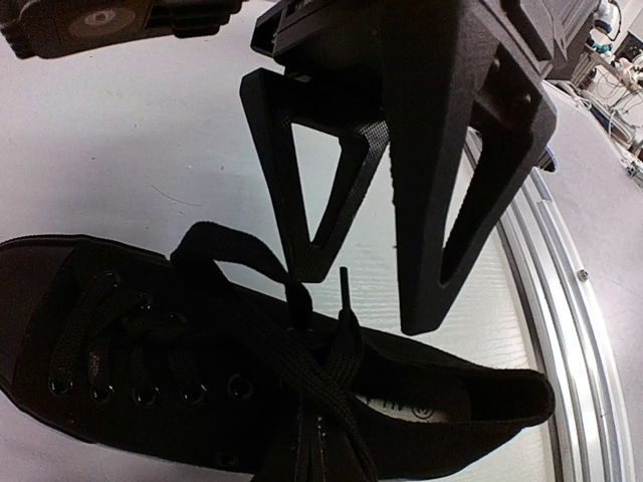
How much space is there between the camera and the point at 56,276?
107mm

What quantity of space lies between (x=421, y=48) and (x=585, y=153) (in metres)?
0.561

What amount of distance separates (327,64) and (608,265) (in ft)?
1.187

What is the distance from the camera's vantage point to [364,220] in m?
0.223

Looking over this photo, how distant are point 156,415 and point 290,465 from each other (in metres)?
0.058

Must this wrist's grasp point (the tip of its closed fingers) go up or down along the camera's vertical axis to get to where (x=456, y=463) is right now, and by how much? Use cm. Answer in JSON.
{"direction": "down", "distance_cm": 3.7}

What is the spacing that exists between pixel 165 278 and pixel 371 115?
10.7 centimetres

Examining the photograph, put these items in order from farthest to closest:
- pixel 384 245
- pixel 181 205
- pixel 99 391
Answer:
pixel 384 245 → pixel 181 205 → pixel 99 391

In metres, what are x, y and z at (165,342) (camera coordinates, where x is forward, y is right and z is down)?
(0.100, -0.048, 0.035)

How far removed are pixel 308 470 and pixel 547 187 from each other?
359mm

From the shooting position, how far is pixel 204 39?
0.311m

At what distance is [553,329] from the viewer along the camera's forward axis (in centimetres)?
20.1

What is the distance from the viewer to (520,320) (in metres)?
0.211

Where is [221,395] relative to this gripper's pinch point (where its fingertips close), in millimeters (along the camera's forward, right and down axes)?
(3, -29, -2)

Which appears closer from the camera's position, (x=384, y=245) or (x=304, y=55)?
(x=304, y=55)

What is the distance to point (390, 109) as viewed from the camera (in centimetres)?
6.7

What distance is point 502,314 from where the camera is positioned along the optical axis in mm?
210

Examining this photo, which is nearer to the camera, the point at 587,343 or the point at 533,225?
the point at 587,343

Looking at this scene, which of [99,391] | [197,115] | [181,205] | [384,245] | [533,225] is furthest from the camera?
[533,225]

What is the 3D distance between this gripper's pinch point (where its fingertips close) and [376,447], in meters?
0.029

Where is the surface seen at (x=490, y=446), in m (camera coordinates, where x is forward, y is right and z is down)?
(0.101, 0.068, 0.081)

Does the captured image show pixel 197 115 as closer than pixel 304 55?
No

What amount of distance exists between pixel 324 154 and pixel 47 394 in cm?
22.5

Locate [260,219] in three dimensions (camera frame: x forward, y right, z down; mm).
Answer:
(202, -31, -9)

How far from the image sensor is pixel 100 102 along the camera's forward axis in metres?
0.223

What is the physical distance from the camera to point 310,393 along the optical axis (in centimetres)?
8.4

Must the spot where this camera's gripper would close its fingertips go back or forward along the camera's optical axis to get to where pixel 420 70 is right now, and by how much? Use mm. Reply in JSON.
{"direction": "back", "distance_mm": 36}
